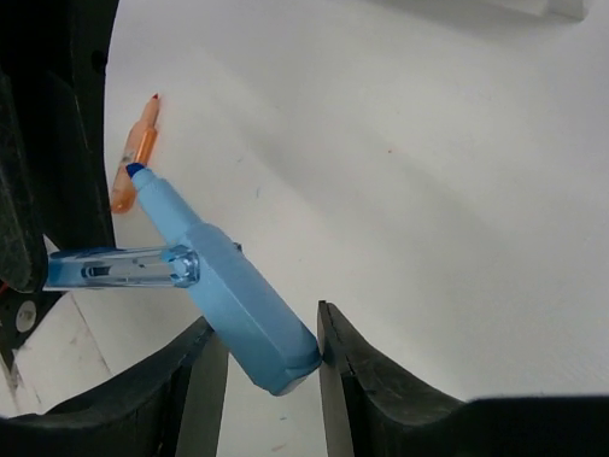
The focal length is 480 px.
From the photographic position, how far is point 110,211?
6.86 inches

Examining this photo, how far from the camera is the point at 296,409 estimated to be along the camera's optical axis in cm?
27.7

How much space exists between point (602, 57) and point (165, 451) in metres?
0.29

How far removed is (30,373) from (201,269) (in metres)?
0.38

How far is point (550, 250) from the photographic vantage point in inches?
9.46

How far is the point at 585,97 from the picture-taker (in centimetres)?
25.8

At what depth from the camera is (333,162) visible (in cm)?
32.4

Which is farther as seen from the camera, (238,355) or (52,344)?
(52,344)

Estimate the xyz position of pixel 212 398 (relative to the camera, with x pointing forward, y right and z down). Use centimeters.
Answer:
(10.8, -2.1, 3.9)

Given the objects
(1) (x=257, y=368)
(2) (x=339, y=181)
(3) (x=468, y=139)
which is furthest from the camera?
(2) (x=339, y=181)

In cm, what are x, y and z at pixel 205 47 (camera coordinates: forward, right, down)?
(43.8, -9.0, -16.4)

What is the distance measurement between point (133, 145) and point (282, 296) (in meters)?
0.21

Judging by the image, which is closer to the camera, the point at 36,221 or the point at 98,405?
the point at 98,405

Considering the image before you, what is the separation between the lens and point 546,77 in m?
0.27

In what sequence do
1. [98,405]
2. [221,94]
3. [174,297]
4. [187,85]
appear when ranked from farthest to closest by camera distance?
[187,85] → [221,94] → [174,297] → [98,405]

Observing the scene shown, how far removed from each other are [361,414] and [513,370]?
19.1 centimetres

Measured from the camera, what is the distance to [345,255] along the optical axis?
29.6cm

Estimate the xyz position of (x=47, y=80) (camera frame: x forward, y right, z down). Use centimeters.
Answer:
(17.1, -9.3, -5.4)

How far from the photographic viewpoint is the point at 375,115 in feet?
1.05

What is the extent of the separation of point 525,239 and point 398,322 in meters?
0.08

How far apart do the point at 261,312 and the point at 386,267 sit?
0.17 metres

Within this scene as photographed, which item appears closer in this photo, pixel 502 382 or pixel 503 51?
pixel 502 382

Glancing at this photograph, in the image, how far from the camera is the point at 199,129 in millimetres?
404
